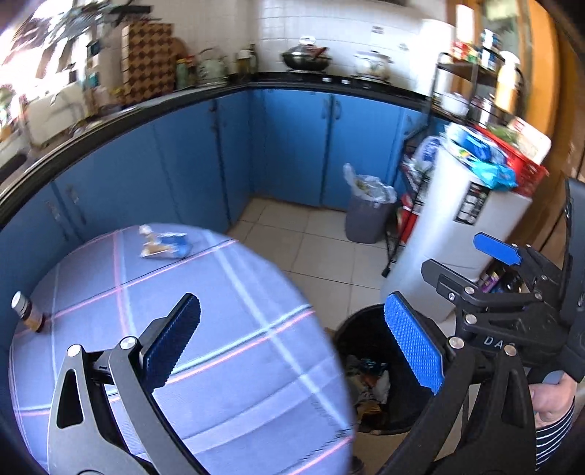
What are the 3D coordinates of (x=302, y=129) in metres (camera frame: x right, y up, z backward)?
(0.057, 0.577, -1.142)

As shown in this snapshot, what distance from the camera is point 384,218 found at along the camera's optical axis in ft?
3.678

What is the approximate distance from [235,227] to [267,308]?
1.092 metres

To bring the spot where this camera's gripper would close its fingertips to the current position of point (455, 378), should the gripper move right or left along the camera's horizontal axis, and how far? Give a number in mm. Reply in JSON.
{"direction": "right", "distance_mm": 52}

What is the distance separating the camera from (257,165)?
1362 millimetres

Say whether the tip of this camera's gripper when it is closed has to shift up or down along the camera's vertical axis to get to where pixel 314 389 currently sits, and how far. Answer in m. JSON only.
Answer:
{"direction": "down", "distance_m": 0.125}

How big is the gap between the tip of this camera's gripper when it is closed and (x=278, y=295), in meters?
0.158

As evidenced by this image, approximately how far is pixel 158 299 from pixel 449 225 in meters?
0.715

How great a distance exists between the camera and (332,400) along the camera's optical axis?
18.3cm

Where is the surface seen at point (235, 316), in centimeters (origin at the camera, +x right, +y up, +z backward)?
(-6.8, -9.9, -25.5)

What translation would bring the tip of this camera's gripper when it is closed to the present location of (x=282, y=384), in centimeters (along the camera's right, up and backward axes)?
(-0.9, -11.9, -6.6)

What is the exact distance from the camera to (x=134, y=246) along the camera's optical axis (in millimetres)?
327

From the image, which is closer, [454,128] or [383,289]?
[454,128]

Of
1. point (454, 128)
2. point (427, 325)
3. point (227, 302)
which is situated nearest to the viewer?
point (427, 325)

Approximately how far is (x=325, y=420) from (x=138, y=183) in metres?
0.702

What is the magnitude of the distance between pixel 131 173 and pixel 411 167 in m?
1.084

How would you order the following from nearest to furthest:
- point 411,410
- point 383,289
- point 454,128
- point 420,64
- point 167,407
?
point 167,407 < point 411,410 < point 454,128 < point 383,289 < point 420,64

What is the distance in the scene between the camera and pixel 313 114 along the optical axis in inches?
42.17

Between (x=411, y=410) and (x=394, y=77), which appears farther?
(x=394, y=77)

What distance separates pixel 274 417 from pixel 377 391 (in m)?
0.366

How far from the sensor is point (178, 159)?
0.702m

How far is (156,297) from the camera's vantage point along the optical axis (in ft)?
0.857

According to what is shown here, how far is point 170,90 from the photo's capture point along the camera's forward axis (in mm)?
903

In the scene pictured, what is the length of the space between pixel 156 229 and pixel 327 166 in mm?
1070

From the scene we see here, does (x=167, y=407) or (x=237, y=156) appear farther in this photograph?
(x=237, y=156)

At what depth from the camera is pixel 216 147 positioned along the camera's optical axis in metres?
0.930

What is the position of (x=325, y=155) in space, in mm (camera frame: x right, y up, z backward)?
(191, 450, -1209)
